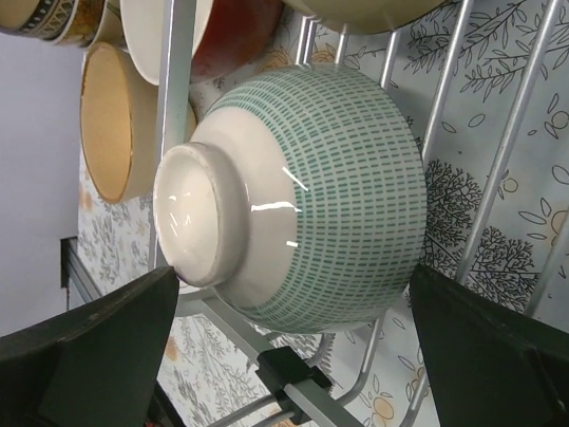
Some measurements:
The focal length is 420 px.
1. How far is the point at (443, 225) from me, looking through this camera? Round it. Don't use digits.
seven inches
2. What's the camera depth reading for the point at (33, 35)? Round it. Don't use digits.
eleven inches
3. As seen in the photo, which lies farther from the camera: the point at (276, 10) or the point at (541, 73)?
the point at (276, 10)
4. If you measured from the camera, would the point at (64, 128) or the point at (396, 415) be closer?
the point at (396, 415)
5. Give me the direct distance from the point at (541, 73) to the point at (276, 10). Round it. Don't use digits.
six inches
